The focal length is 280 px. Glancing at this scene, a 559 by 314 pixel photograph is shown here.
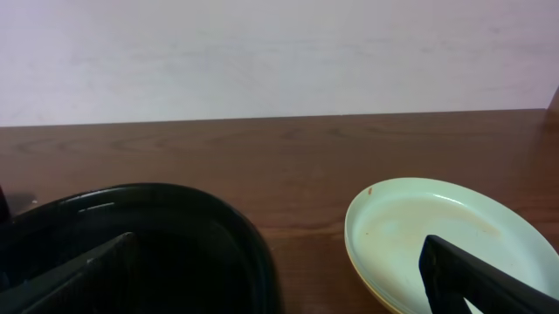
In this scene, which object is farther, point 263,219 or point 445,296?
point 263,219

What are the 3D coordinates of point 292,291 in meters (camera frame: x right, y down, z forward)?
(0.014, 0.127, 0.263)

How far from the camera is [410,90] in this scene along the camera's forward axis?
580 mm

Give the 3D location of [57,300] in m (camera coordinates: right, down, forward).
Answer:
(-0.049, 0.032, 0.062)

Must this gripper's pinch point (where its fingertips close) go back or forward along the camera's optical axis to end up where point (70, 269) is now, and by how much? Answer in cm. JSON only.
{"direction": "back", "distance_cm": 2.7}

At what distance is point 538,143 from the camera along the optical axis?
0.471 m

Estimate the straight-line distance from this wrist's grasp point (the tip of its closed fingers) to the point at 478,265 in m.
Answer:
0.057

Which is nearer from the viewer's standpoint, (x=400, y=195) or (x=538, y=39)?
(x=400, y=195)

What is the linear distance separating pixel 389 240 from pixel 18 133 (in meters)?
0.756

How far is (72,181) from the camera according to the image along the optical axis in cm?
43.7

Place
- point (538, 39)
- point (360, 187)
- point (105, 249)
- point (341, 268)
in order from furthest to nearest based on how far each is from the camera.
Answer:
point (538, 39), point (360, 187), point (341, 268), point (105, 249)

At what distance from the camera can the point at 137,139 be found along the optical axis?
55.0cm

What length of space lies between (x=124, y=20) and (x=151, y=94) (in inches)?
5.61

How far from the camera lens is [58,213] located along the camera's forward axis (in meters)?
0.355

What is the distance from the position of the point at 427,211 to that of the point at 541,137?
0.337 m

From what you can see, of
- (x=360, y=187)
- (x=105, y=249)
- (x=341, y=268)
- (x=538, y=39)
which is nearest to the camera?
(x=105, y=249)

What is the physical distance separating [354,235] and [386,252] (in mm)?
35

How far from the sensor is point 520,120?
544mm

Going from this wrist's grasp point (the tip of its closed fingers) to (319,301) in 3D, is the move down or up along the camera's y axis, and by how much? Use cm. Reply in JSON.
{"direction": "down", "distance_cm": 9.6}

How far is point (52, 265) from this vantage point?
0.971 feet

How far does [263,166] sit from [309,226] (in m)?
0.146

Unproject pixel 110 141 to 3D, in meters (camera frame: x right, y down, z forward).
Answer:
(-0.326, -0.028, 0.552)

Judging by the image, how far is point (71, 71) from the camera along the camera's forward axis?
1.863 ft

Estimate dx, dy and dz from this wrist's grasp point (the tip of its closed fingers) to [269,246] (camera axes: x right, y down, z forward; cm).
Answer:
(-0.8, 6.5, 21.6)

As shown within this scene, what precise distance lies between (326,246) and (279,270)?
2.32 inches

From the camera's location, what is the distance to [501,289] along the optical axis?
0.205 feet

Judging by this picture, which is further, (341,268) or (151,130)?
(151,130)
